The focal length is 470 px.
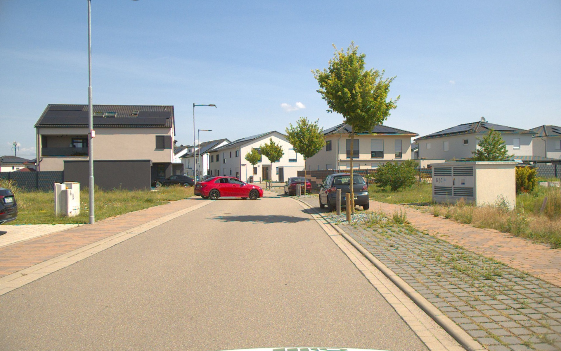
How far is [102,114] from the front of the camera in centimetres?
5316

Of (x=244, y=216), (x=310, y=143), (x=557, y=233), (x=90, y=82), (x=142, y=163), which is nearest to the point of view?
(x=557, y=233)

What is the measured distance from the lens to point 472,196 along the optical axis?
19.0m

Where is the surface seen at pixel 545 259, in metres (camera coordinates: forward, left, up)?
(7.60, -4.20, -1.33)

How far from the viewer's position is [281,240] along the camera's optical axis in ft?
35.7

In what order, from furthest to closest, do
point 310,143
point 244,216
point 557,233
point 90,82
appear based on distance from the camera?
point 310,143 > point 244,216 > point 90,82 > point 557,233

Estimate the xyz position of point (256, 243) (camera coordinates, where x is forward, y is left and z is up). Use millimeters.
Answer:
(10575, 647, -1503)

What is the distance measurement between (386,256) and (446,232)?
11.0ft

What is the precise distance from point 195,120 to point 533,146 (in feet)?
173

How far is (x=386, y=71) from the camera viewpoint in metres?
14.9

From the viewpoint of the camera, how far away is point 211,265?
7818 mm

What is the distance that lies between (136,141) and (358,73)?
132ft

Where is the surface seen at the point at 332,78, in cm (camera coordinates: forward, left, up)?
(1503, -152, 285)

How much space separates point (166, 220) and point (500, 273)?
1079cm

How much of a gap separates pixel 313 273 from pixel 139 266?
2865 mm

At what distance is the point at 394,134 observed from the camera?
5678 centimetres

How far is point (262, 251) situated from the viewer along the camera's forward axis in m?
9.34

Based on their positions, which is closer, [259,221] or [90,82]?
[90,82]

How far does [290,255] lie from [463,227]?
17.8ft

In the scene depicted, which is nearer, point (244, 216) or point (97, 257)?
point (97, 257)

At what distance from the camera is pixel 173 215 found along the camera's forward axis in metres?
17.2

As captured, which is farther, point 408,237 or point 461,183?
point 461,183

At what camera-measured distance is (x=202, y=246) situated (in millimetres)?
9853
